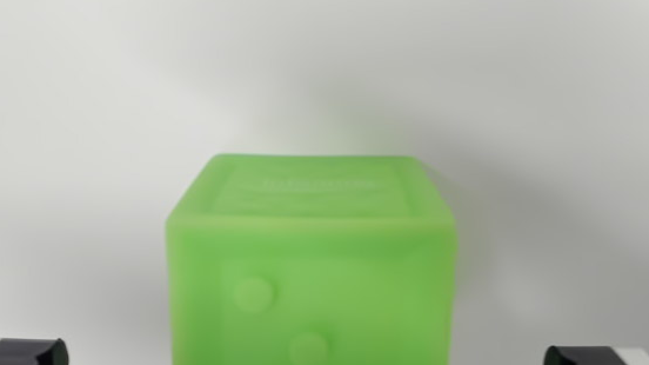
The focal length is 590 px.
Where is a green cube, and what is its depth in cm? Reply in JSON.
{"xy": [310, 264], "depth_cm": 10.6}
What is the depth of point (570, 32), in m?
0.147
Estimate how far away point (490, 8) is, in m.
0.146
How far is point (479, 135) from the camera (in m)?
0.154
